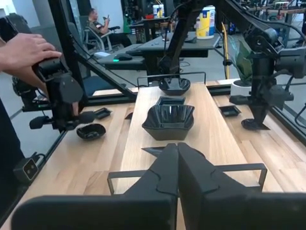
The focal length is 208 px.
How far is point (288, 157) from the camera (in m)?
0.519
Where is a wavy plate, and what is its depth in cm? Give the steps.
Pixel: (171, 120)
Opposite edges: (143, 122), (193, 122)
Size in pixels = 193 - 143 = 50 px
True size ≈ 8.8 cm
Depth = focal length × true size / size in pixels = 208 × 8.8 / 50 = 36.6 cm
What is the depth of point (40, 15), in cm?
445.8
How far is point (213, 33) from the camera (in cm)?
127.0
